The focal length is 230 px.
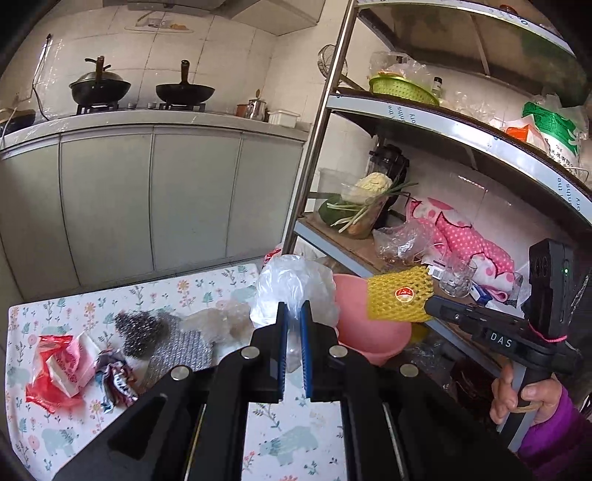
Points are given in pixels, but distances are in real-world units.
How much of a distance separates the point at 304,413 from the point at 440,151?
0.876m

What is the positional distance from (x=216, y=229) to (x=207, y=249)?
11.6 cm

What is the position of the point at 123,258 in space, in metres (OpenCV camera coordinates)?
(-0.748, 0.032, 0.800)

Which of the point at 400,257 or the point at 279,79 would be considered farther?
the point at 279,79

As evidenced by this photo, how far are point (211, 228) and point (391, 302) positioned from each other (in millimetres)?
988

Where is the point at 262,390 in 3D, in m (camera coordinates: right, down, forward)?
(-0.010, 0.047, 0.066)

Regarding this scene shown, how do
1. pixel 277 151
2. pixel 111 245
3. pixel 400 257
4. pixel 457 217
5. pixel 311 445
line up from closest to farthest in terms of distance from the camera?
pixel 311 445, pixel 400 257, pixel 457 217, pixel 111 245, pixel 277 151

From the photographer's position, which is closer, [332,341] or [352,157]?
[332,341]

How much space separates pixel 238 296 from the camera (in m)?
0.385

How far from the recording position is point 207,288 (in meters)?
0.373

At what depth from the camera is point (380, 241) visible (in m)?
0.548

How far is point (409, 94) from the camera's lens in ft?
1.372

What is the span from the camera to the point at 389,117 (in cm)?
42.5

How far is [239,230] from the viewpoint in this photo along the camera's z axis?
1.185m

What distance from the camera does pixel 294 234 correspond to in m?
0.726

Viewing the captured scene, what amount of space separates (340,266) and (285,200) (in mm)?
643

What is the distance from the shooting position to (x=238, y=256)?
1270mm

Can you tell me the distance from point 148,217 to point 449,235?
1.125 meters

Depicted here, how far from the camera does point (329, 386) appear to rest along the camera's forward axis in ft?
0.220

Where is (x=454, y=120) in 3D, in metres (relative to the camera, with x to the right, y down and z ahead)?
(0.321, -0.263, 0.317)

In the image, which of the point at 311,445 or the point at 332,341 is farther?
the point at 311,445

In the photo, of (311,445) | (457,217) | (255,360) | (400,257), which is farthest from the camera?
(457,217)

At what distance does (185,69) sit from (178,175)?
0.449 m
